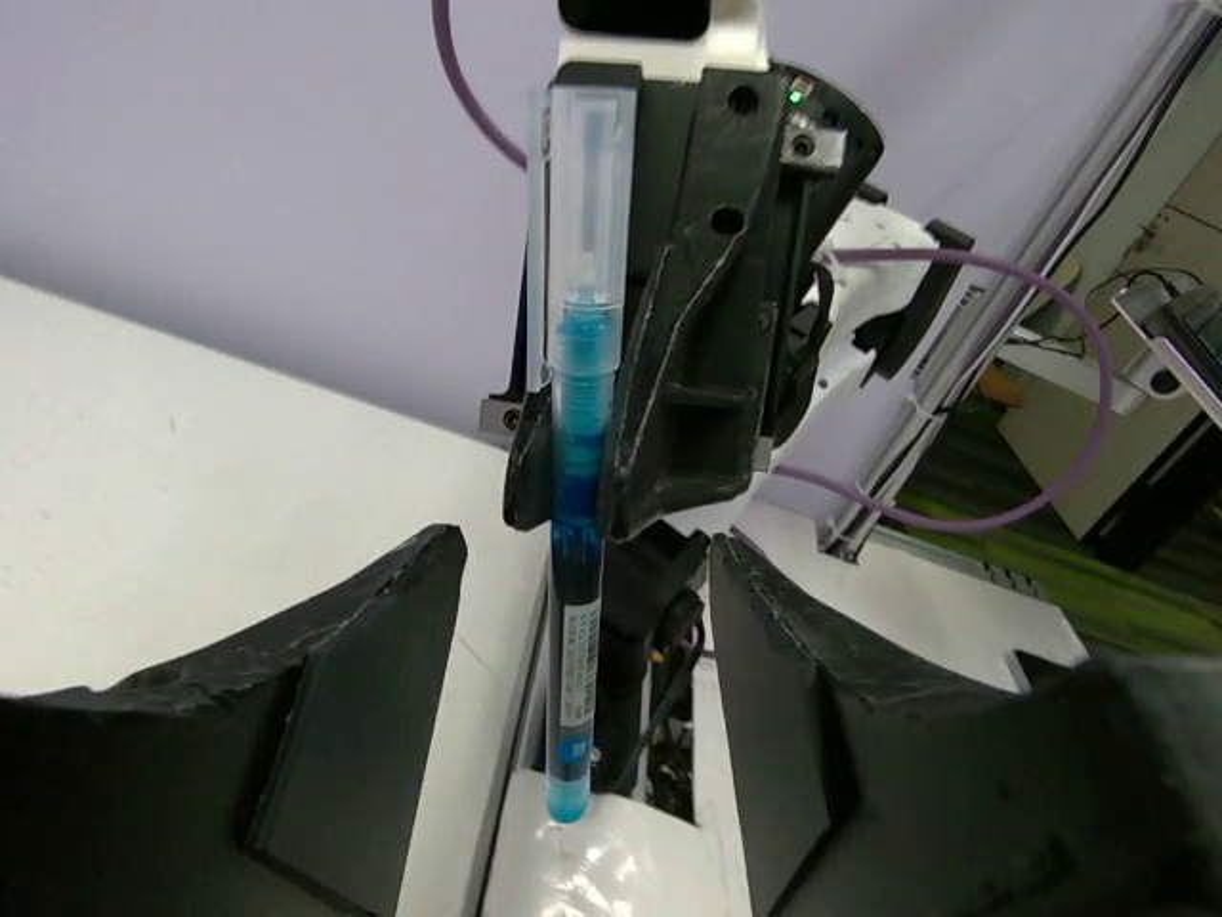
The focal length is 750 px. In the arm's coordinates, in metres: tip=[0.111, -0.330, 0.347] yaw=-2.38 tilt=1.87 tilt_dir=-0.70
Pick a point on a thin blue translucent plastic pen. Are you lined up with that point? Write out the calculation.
Thin blue translucent plastic pen: pixel (592, 119)
Where the gripper would land if lowered straight down: (580, 549)
Gap right in the picture ~ -0.024 m
Gap up in the picture ~ 0.011 m
Picture right, in the arm's axes = (cos(yaw), sin(yaw)) = (cos(-2.38), sin(-2.38)) = (-0.724, -0.690)
Picture up, in the arm's axes = (-sin(yaw), cos(yaw)) = (0.690, -0.724)
Move = gap right * picture right + gap up * picture up = -0.024 * (-0.724, -0.690) + 0.011 * (0.690, -0.724) = (0.025, 0.009) m
Goal = tip + move = (0.111, -0.330) + (0.025, 0.009) = (0.136, -0.321) m
Distance to move = sqrt(0.025**2 + 0.009**2) = 0.027 m
Lined up (within 0.02 m)? 0.027 >= 0.02, so no
